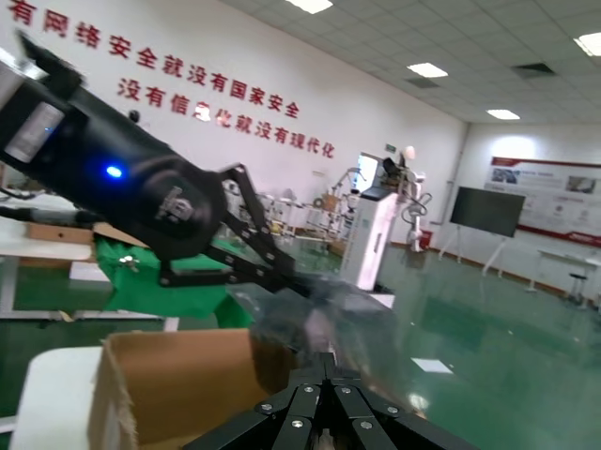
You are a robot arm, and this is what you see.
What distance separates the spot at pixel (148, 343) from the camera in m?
Approx. 0.47 m.
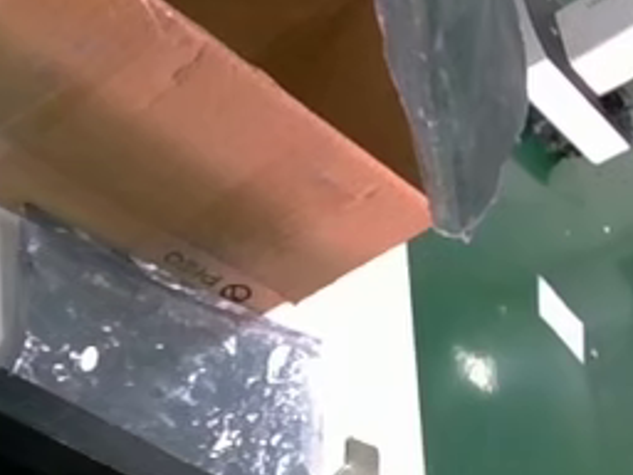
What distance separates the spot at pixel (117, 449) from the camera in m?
Approx. 0.31 m.
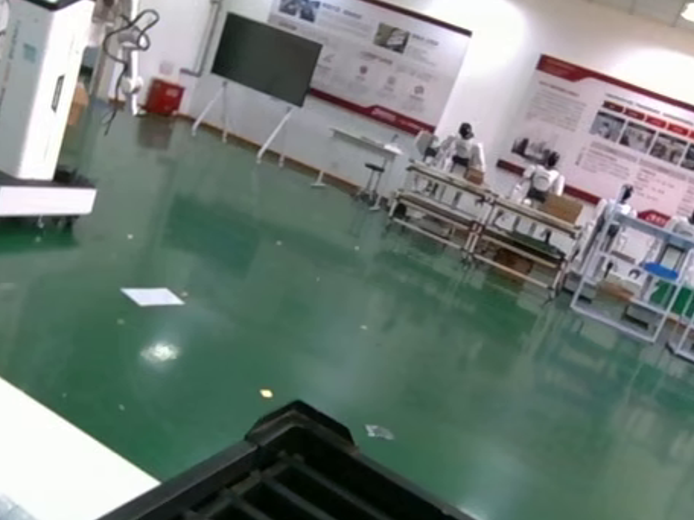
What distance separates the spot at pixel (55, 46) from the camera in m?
Approx. 2.91 m.
